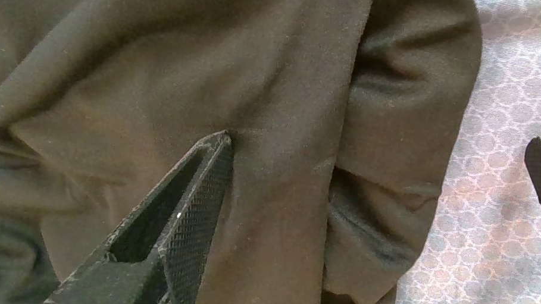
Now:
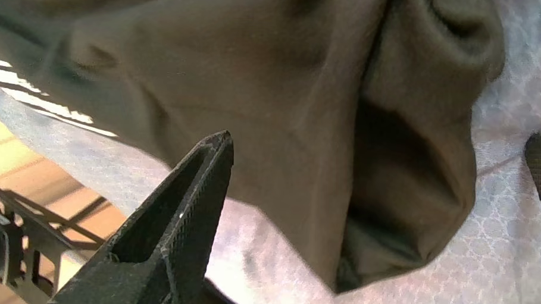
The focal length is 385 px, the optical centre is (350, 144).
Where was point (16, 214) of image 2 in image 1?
out of view
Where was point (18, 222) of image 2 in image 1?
out of view
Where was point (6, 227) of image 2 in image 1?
out of view
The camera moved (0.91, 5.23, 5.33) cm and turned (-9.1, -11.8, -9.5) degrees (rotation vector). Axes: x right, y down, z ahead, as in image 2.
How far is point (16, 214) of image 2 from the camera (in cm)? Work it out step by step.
Match in image 1: out of view, so can't triangulate
Depth ≈ 52.8 cm
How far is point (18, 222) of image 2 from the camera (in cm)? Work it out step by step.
Match in image 1: out of view, so can't triangulate
Depth ≈ 52.4 cm
